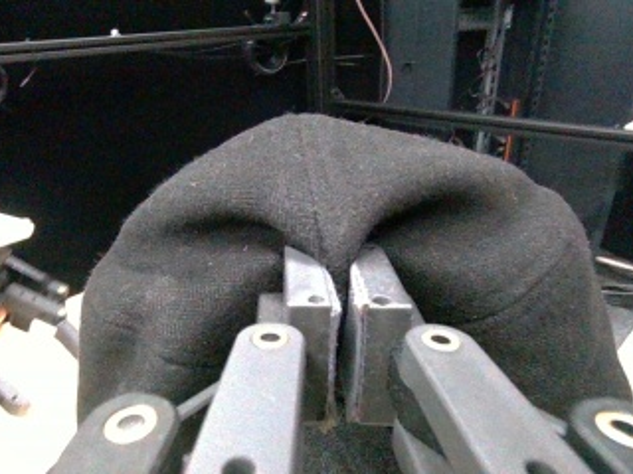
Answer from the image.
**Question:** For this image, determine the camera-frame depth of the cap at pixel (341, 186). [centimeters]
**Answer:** It's 11.1 cm away.

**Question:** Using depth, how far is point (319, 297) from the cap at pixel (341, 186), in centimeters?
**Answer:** About 3.7 cm apart.

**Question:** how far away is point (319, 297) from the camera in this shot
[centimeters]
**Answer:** It's about 8.5 cm away.

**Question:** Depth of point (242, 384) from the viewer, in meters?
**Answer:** 0.063 m from the camera.

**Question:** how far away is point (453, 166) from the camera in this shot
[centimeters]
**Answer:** I'd estimate 11.7 cm.

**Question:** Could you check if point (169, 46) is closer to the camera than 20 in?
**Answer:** No.

